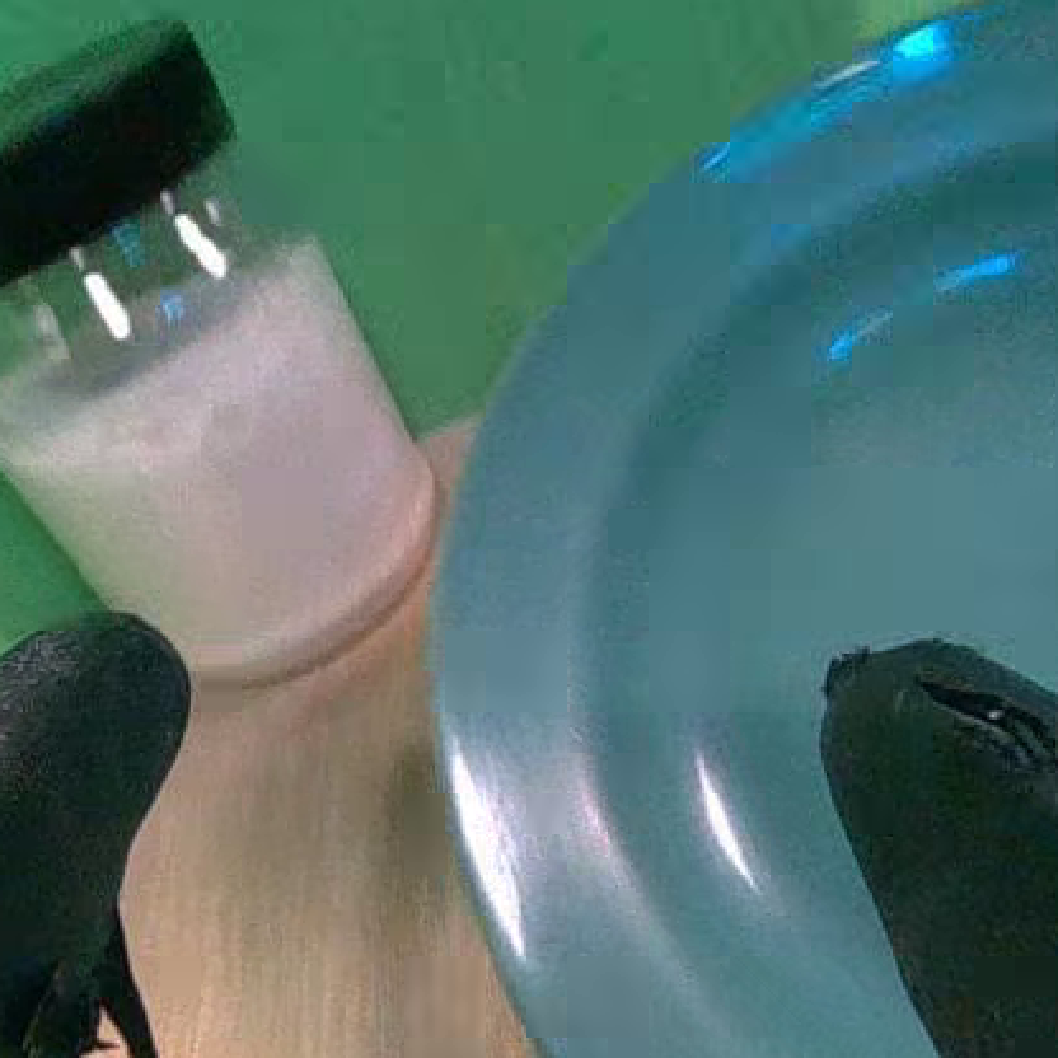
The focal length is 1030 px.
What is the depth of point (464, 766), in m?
0.141
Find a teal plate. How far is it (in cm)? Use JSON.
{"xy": [876, 387], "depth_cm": 16.6}
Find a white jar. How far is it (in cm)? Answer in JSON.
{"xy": [169, 380], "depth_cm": 24.5}
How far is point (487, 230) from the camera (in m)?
0.318
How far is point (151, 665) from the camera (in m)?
0.095
